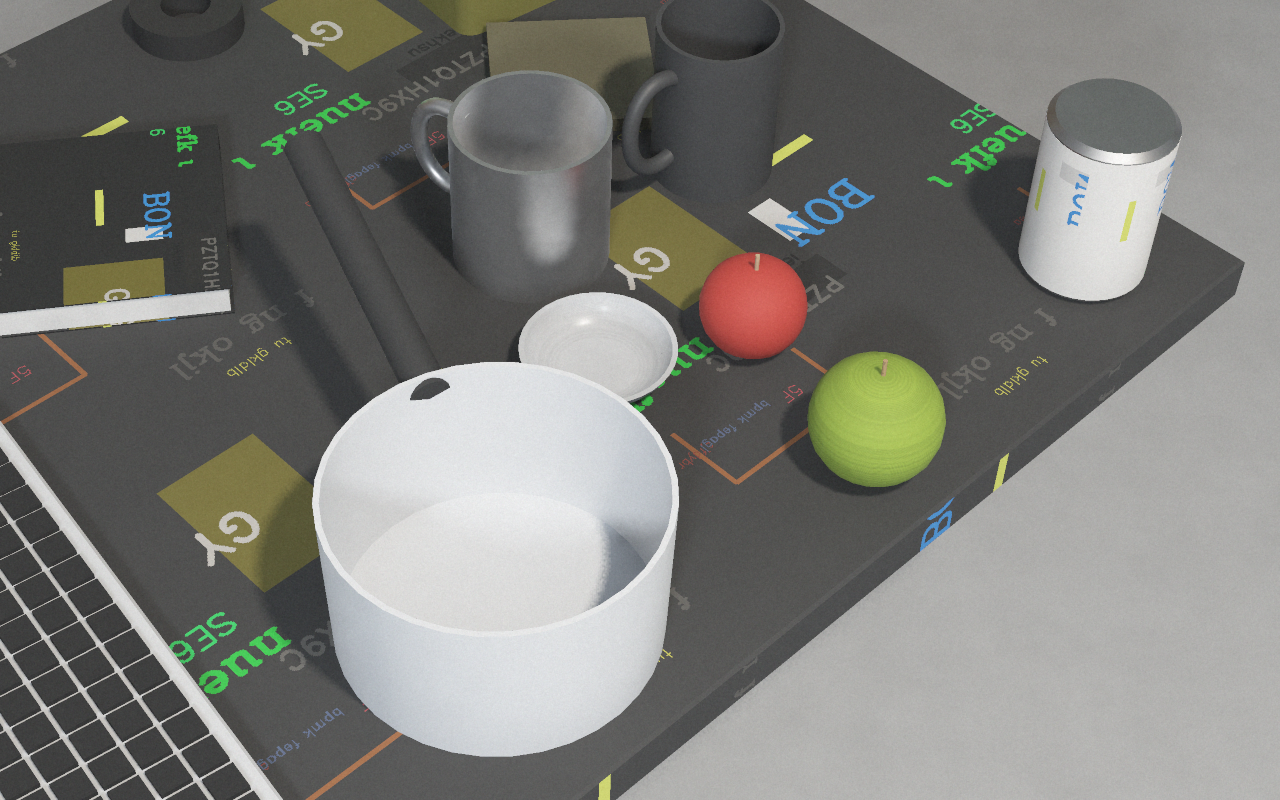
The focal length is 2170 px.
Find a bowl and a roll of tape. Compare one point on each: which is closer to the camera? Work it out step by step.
Bowl: at (603, 342), depth ≈ 120.8 cm
Roll of tape: at (186, 32), depth ≈ 136.8 cm
Comparison: 120.8 < 136.8
Closer to the camera: bowl
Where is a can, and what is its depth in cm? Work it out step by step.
Position in the image: (1098, 189)
Opposite edges: (1070, 299), (1124, 80)
Apparent size = √((1124 - 1070)² + (299 - 80)²) = 226 px
Physical size ≈ 12.7 cm
Distance from the camera = focal length × physical size / apparent size = 2170 × 12.7 / 226 = 121.9 cm
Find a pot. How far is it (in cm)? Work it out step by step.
Position in the image: (485, 529)
Opposite edges: (327, 449), (650, 424)
Apparent size = √((650 - 327)² + (449 - 424)²) = 324 px
Physical size ≈ 15.4 cm
Distance from the camera = focal length × physical size / apparent size = 2170 × 15.4 / 324 = 103.1 cm
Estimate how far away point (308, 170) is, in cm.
112.5
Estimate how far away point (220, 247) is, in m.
1.229
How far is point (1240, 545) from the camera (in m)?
1.945
